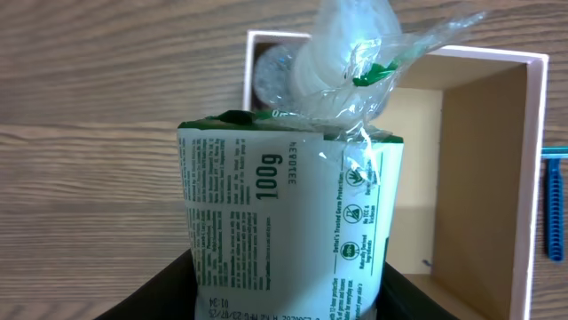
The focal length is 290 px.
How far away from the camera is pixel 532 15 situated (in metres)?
0.283

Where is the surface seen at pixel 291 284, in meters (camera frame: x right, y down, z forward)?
(0.001, 0.030, 0.070)

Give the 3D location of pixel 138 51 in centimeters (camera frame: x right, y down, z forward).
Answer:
(-13.2, -9.9, 25.8)

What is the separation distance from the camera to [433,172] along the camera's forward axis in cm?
28.0

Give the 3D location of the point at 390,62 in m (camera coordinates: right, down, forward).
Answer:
(0.032, -0.030, 0.088)

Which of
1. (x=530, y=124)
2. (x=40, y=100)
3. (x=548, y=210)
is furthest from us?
(x=548, y=210)

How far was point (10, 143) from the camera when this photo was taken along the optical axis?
252 mm

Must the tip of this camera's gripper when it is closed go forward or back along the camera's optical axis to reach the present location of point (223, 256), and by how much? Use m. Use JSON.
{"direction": "back", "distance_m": 0.025}

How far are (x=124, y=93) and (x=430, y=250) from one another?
325 millimetres

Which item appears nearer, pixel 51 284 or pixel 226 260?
pixel 226 260

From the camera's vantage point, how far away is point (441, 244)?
271 millimetres

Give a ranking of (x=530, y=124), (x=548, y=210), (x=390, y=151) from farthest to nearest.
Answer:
1. (x=548, y=210)
2. (x=530, y=124)
3. (x=390, y=151)

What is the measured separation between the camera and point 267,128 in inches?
2.54

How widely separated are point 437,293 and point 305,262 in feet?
0.809

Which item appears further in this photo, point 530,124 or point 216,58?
point 216,58

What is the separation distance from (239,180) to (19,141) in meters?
0.294

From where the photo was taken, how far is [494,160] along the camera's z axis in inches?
8.28

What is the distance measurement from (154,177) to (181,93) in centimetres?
8.0

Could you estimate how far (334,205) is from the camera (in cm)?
6.5

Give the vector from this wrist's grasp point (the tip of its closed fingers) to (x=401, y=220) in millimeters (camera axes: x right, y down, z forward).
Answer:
(114, 23, 184)

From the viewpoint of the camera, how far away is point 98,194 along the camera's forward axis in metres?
0.259

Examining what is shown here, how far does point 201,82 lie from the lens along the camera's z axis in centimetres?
26.3

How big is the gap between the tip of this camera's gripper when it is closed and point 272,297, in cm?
2.4

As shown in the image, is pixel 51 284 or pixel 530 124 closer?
pixel 530 124

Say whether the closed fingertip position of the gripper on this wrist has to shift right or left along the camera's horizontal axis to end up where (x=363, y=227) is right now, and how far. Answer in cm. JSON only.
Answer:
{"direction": "right", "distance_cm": 1.9}

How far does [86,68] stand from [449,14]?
0.344m

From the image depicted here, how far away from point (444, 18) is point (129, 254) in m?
0.374
